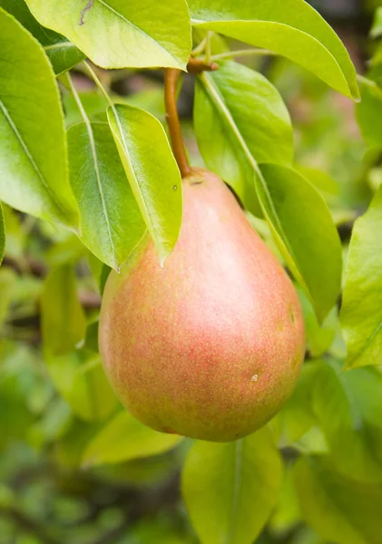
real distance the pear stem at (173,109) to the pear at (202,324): 8.5 centimetres.
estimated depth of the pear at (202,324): 34.4 centimetres.
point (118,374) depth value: 35.7 centimetres.
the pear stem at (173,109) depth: 38.5 centimetres.
